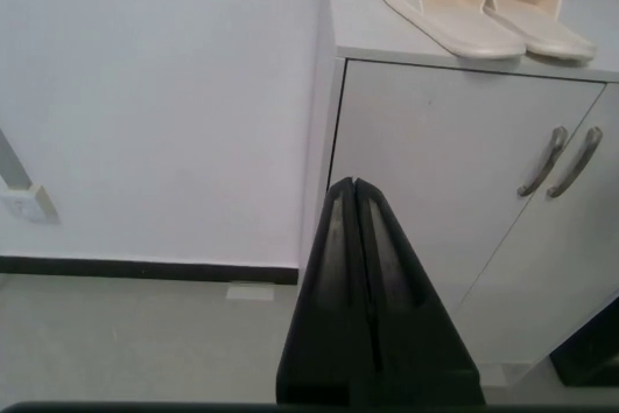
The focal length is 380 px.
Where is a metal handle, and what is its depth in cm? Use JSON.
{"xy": [595, 134], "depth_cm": 40.0}
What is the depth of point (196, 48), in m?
0.619
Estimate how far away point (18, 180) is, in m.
0.762
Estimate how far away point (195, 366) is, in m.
0.882
